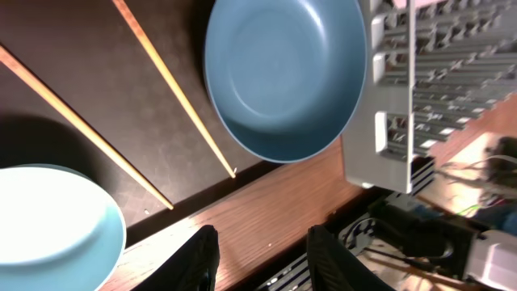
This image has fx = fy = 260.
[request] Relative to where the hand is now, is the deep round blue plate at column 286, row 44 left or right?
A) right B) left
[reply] A
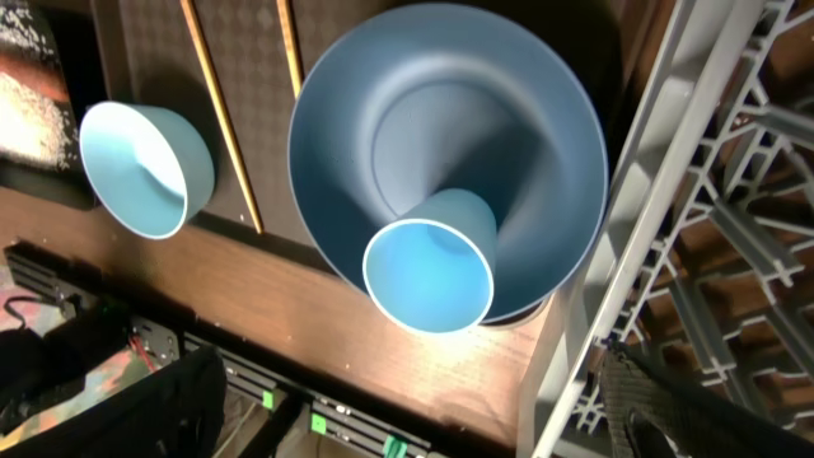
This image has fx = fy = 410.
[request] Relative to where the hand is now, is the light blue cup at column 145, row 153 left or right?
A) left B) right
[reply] A
